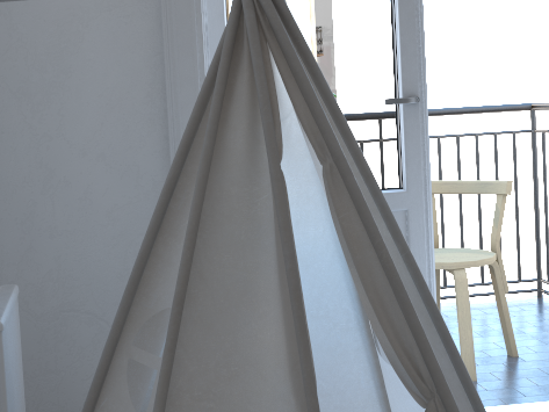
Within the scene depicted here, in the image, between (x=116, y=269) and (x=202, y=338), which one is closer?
(x=202, y=338)

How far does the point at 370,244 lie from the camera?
2006 mm

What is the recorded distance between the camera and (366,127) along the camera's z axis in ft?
9.81

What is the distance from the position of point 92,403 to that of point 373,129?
1.26m

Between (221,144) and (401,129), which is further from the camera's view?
(401,129)

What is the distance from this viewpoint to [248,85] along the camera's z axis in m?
2.07

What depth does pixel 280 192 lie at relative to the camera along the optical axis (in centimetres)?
193

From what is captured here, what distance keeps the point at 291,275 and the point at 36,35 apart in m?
1.17

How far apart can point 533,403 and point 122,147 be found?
1684 millimetres

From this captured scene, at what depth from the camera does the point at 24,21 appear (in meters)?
2.66

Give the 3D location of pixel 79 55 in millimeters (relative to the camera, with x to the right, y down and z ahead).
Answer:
(-517, -400, 2693)

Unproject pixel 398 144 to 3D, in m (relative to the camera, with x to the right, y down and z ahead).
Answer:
(0.36, -0.18, 3.01)

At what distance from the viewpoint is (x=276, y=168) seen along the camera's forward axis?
195 centimetres

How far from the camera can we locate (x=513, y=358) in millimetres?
4204

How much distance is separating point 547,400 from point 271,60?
1.98 metres

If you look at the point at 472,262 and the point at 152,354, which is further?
the point at 472,262

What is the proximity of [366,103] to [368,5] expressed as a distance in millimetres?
283

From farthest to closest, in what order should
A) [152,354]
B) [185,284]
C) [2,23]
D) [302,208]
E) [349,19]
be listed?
[349,19] > [2,23] > [302,208] > [152,354] > [185,284]

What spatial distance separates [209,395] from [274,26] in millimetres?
734

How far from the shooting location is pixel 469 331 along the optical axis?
3907 mm

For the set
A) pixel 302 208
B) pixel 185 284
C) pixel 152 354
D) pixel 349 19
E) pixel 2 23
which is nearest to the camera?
pixel 185 284

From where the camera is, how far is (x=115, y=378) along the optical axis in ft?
6.99

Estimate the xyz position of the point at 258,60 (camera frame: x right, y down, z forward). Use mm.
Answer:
(-32, -286, 2021)
